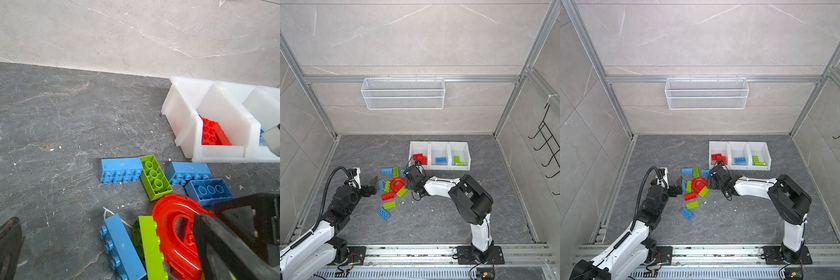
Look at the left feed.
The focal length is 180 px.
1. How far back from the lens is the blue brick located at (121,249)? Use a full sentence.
Looking through the camera, the blue brick located at (121,249) is about 19.8 cm away.
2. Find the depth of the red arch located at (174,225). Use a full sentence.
The red arch located at (174,225) is at a depth of 25.1 cm.
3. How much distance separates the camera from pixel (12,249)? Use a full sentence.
The camera sees pixel (12,249) at a depth of 8.4 cm.
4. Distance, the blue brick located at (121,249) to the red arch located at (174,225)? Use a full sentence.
As the crow flies, the blue brick located at (121,249) to the red arch located at (174,225) is 8.4 cm.
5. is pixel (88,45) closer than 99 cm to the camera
yes
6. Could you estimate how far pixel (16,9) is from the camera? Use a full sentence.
Measured from the camera, pixel (16,9) is 35.5 cm away.
